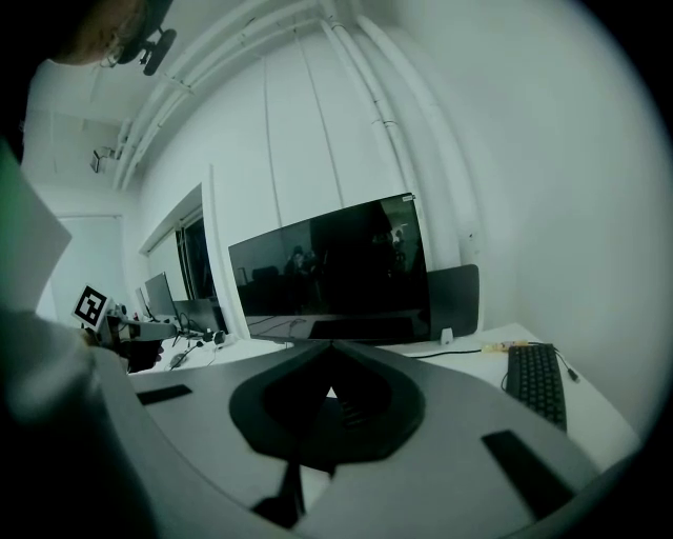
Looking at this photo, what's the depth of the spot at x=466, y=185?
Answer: In this image, the depth of the spot at x=466, y=185 is roughly 41.1cm.
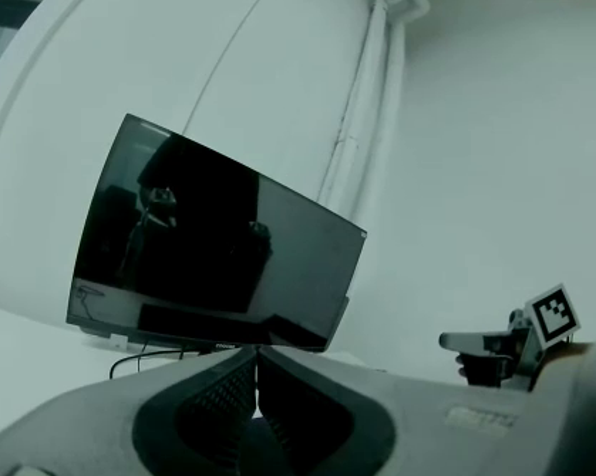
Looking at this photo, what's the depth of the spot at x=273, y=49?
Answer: In this image, the depth of the spot at x=273, y=49 is roughly 61.1cm.
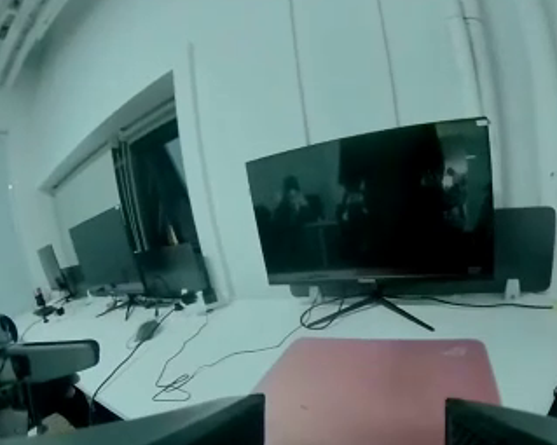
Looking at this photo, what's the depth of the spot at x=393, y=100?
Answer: In this image, the depth of the spot at x=393, y=100 is roughly 75.6cm.
